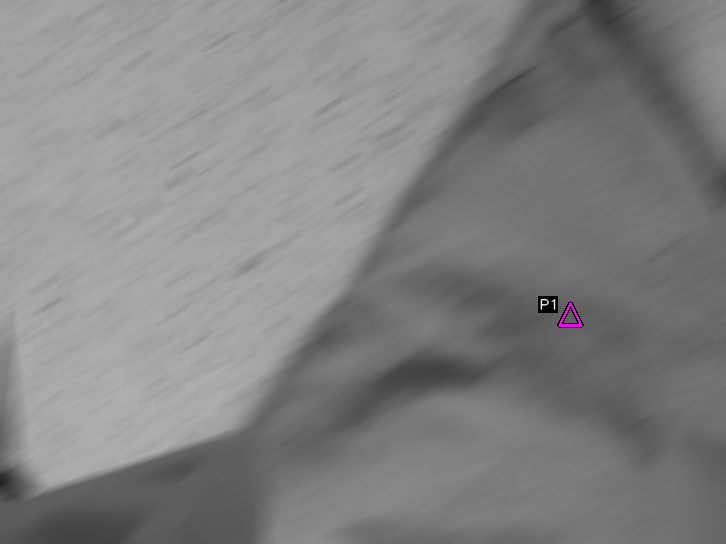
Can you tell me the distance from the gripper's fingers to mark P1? 9.3 cm
